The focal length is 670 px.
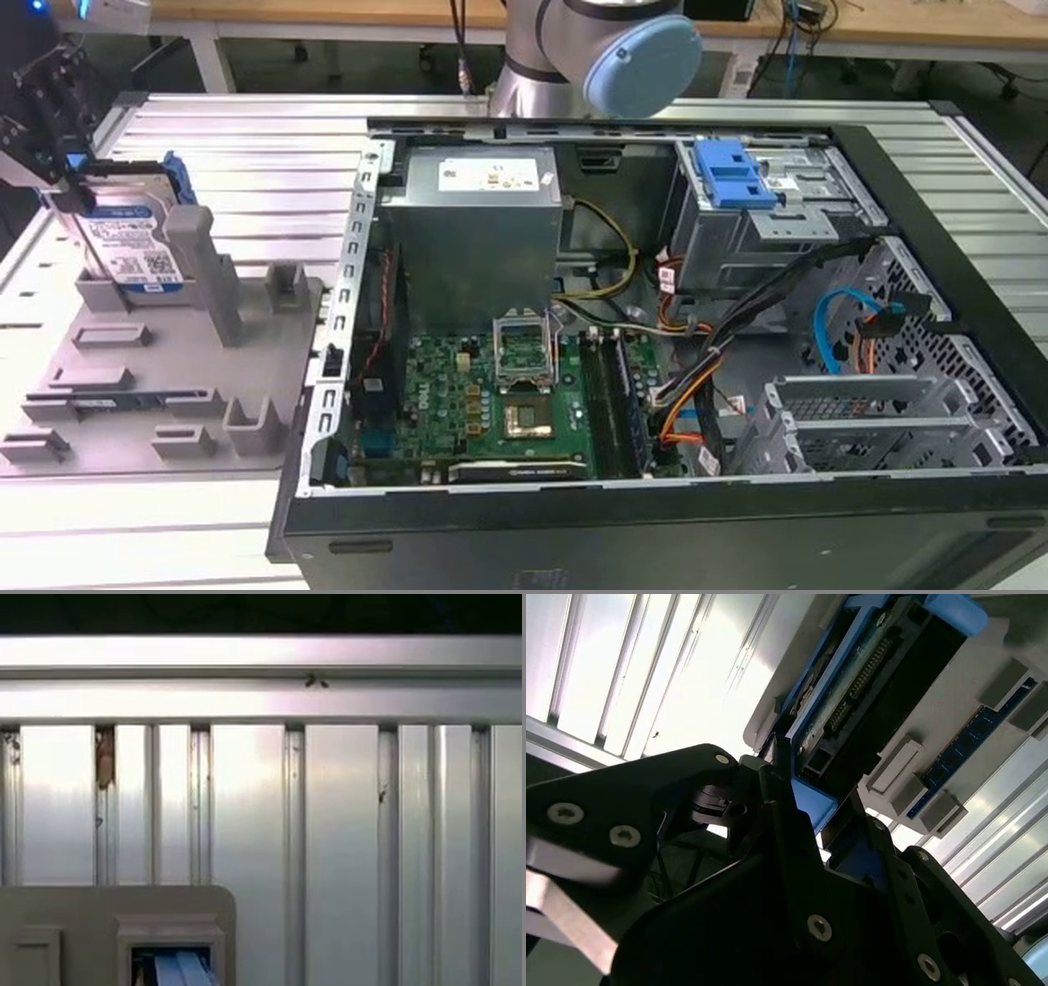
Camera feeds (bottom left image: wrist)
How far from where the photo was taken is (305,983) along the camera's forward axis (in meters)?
0.28

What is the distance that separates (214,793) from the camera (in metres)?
0.28

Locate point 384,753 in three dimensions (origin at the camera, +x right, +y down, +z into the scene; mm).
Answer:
(52, -15, 301)

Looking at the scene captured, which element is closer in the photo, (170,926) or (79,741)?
(170,926)

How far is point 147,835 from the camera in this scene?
27.8 cm

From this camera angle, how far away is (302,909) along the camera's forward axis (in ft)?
0.94

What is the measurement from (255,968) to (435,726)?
0.423ft

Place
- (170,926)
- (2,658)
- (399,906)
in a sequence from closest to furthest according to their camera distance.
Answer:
1. (170,926)
2. (2,658)
3. (399,906)

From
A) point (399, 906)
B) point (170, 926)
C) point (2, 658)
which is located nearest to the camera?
point (170, 926)

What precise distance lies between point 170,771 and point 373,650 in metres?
0.10

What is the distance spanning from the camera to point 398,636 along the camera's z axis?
30.0 cm

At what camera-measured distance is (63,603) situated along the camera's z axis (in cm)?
110.7

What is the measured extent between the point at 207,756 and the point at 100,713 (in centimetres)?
4.9

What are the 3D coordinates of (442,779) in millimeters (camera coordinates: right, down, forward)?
(76, -4, 302)

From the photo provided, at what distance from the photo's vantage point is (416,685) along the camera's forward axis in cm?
30.1

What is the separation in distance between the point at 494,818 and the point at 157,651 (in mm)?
160

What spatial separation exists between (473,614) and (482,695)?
98.8 centimetres

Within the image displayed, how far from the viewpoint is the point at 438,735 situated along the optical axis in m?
0.30

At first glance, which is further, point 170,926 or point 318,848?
point 318,848

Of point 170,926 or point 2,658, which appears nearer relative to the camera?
point 170,926

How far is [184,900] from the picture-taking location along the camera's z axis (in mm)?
270

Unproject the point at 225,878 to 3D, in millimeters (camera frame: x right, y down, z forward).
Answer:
(-15, 38, 282)

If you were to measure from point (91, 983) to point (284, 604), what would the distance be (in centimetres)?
99.4
